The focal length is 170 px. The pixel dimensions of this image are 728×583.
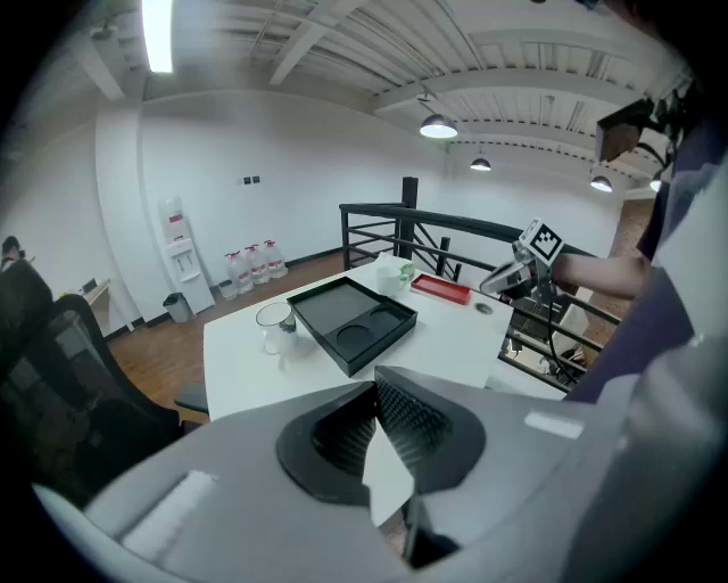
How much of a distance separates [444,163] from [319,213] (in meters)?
3.55

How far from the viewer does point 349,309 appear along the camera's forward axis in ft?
1.68

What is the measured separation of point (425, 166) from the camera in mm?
3565

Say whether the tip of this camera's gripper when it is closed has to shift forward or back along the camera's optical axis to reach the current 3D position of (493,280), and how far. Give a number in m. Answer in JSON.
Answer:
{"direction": "forward", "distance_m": 0.206}

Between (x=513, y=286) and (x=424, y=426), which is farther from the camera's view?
(x=513, y=286)

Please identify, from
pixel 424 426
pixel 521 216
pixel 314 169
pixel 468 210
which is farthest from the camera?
pixel 468 210

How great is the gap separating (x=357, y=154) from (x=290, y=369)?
332.0 cm

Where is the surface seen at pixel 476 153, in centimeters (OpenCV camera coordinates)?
(241.4, -301.2, 287.3)

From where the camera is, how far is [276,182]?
203.2 centimetres

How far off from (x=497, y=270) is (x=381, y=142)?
3564 millimetres

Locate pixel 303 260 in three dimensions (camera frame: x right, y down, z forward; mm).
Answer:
(-1079, -452, 2719)

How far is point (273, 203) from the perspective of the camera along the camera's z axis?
2115 mm

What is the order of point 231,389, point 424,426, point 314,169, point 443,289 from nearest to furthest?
point 424,426 → point 231,389 → point 443,289 → point 314,169

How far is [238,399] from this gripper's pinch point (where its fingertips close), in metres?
0.36

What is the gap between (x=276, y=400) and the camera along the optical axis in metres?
0.28

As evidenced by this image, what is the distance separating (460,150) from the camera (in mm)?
3112

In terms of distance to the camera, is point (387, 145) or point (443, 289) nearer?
point (443, 289)

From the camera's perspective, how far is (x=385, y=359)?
37.3 centimetres

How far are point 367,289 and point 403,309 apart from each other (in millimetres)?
140

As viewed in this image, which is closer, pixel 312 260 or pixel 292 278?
pixel 292 278

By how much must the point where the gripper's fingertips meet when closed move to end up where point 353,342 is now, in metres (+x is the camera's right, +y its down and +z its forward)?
(-0.044, 0.078, 0.287)

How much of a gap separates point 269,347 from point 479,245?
3.90m

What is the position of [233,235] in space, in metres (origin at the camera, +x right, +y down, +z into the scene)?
(-1.820, -0.708, 1.920)

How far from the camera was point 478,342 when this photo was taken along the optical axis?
409mm

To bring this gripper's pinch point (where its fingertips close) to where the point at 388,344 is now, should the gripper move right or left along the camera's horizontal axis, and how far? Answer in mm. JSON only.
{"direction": "right", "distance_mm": 40}

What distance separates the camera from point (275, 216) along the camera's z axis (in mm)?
2210

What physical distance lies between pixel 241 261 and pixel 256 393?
90.11 inches
